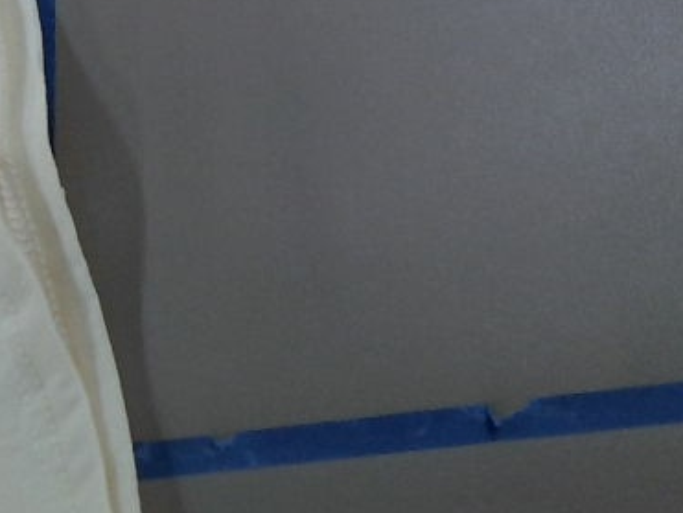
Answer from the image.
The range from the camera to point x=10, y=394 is 244 mm.
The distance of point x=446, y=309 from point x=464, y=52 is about 79 mm.
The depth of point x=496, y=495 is 221 mm.
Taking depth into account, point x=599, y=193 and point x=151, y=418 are 140 mm apart.
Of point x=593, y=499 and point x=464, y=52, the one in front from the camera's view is point x=593, y=499.
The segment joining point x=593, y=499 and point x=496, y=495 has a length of 24 mm.
